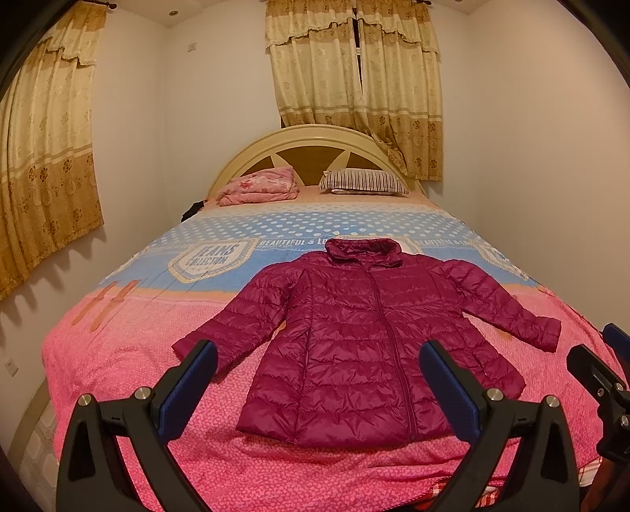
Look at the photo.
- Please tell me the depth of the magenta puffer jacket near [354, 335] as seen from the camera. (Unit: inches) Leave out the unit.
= 16.5
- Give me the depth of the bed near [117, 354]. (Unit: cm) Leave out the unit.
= 36.6
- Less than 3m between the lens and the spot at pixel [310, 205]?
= yes
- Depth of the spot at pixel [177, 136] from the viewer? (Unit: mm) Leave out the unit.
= 1787
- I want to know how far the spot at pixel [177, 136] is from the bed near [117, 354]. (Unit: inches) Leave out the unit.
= 88.5
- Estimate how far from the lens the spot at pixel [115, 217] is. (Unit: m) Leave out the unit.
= 1.357
